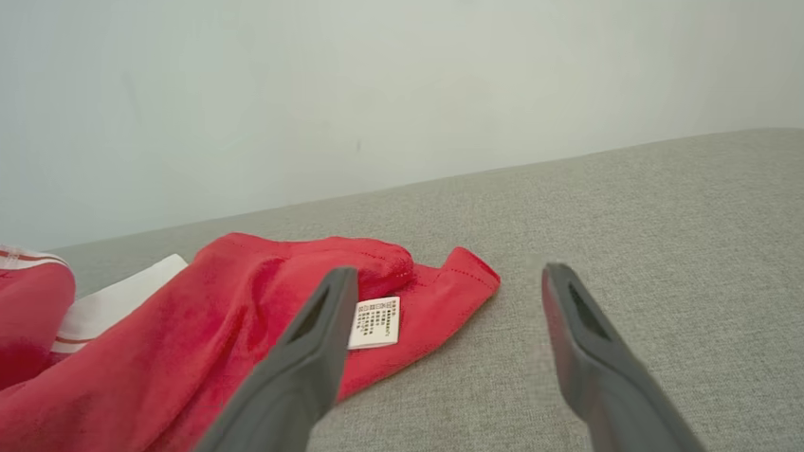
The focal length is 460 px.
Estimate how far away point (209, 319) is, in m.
0.226
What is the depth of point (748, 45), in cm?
57.4
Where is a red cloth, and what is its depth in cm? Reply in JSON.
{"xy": [21, 445], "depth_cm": 16.4}
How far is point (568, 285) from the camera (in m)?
0.104
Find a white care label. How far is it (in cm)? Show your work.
Location: (374, 327)
Opposite edges: (373, 299), (373, 347)
Size in pixels = 347 - 299 = 48 px
Physical size ≈ 2.6 cm
Distance from the camera = focal length · physical size / size in pixels = 460 · 2.6 / 48 = 24.9 cm
